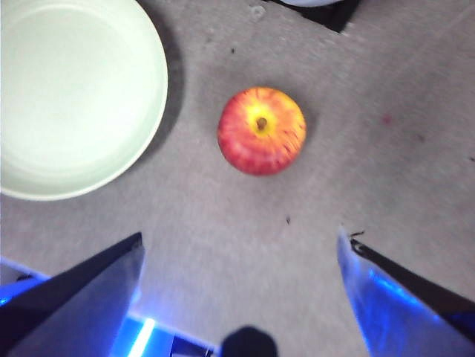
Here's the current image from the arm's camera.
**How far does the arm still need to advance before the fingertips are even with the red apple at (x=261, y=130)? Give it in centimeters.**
13.4

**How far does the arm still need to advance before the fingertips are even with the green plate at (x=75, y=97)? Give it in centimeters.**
19.4

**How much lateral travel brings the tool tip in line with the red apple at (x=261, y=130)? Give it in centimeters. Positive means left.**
-1.4

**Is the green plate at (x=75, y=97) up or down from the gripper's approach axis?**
up

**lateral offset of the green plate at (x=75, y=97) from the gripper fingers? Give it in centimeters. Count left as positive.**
+15.1

